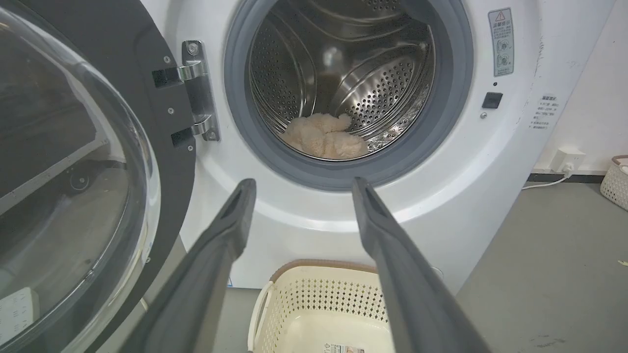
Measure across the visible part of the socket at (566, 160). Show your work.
Actual span ~ 11.4 cm
Opposite edges: (561, 173), (573, 147)
Span in pixels = sqrt((573 - 561)**2 + (173 - 147)**2) = 29 px
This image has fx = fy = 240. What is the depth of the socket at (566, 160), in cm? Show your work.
Depth = focal length * actual span / span in pixels = 240 * 11.4 / 29 = 94.3 cm
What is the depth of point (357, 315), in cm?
52.4
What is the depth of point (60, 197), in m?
0.227
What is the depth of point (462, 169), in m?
0.385
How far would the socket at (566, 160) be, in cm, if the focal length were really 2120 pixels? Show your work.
Depth = focal length * actual span / span in pixels = 2120 * 11.4 / 29 = 833.4 cm
